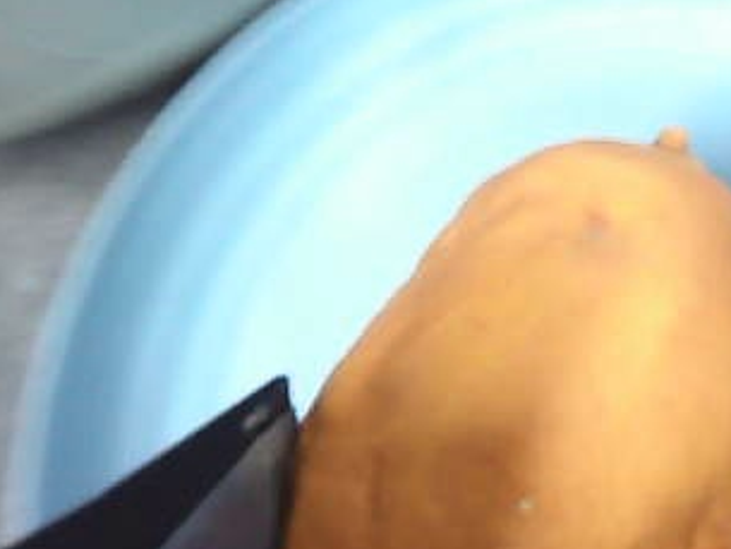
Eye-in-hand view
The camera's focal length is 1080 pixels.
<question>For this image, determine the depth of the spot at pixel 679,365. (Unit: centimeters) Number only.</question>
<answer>10.6</answer>
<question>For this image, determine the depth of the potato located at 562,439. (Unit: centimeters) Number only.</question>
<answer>10.1</answer>
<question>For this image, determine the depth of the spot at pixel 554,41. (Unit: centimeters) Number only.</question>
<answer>20.2</answer>
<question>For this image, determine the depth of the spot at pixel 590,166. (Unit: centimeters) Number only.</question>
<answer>12.2</answer>
